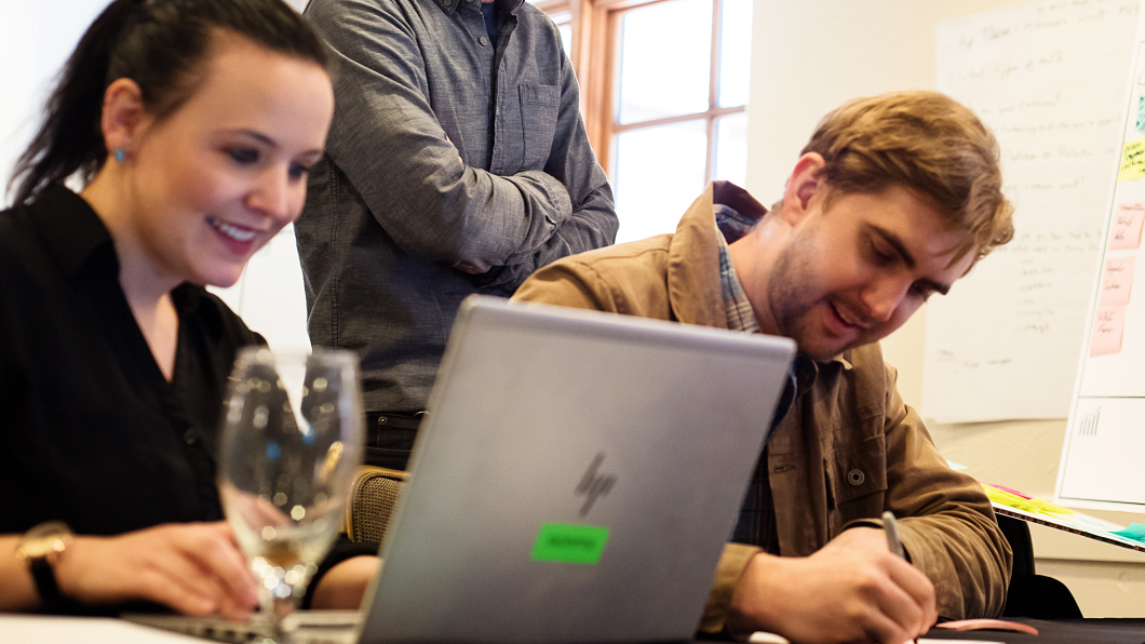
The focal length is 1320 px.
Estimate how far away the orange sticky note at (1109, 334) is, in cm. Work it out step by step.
Opposite edges: (1109, 306), (1103, 354)
True size ≈ 10.4 cm
Size in the image = √((1109 - 1103)² + (354 - 306)²) = 48 px
Distance from the camera = focal length · true size / size in the image = 1320 · 10.4 / 48 = 286.0 cm
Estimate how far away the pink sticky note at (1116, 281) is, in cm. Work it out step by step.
Opposite edges: (1121, 257), (1113, 305)
True size ≈ 10.4 cm
Size in the image = √((1121 - 1113)² + (305 - 257)²) = 49 px
Distance from the camera = focal length · true size / size in the image = 1320 · 10.4 / 49 = 280.2 cm
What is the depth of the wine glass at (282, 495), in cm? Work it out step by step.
Opposite edges: (285, 352), (285, 640)
True size ≈ 16.3 cm
Size in the image = 640 - 352 = 288 px
Distance from the camera = focal length · true size / size in the image = 1320 · 16.3 / 288 = 74.7 cm
